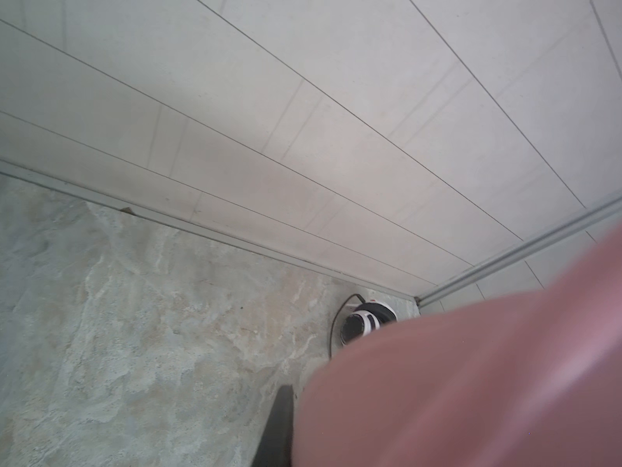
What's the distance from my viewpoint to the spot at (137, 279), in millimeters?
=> 398
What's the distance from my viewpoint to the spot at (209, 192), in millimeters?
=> 498
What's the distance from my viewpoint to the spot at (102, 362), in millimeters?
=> 317
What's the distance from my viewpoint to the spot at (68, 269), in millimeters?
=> 349
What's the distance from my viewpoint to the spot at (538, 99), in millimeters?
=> 448
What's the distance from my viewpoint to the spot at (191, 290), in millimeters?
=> 444
